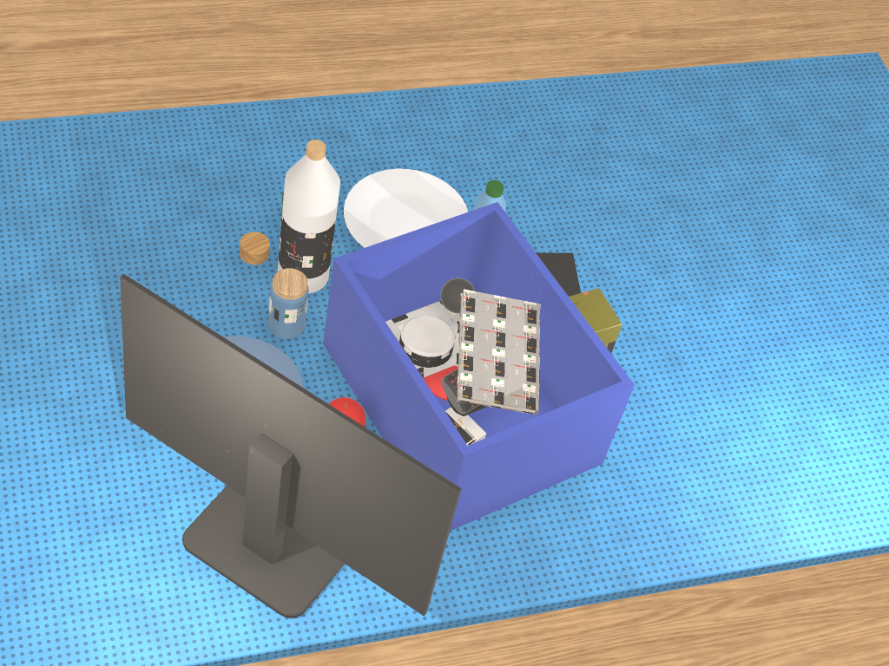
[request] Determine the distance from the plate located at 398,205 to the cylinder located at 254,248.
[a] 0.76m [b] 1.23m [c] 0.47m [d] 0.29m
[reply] d
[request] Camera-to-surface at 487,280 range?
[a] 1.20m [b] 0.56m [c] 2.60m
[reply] c
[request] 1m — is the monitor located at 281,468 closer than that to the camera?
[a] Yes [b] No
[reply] b
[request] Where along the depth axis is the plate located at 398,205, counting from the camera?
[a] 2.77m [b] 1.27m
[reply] a
